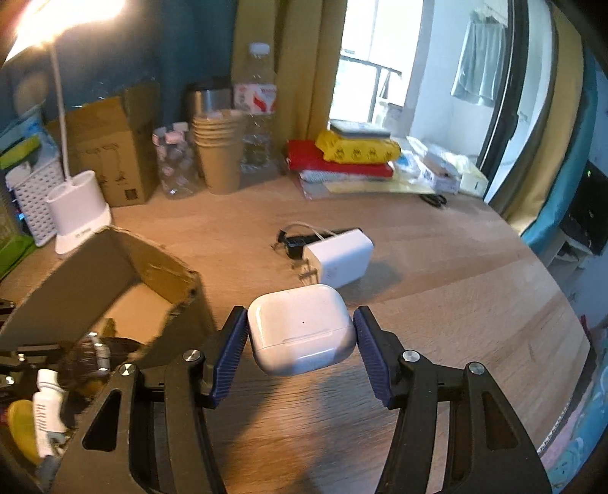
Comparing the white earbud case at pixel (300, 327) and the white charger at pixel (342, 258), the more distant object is the white charger.
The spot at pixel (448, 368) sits 68 millimetres from the camera.
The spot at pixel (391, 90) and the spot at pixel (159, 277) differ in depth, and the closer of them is the spot at pixel (159, 277).
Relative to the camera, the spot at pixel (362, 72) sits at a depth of 1635 millimetres.
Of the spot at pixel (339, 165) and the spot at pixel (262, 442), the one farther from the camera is the spot at pixel (339, 165).
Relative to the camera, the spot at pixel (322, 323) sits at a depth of 107 millimetres.
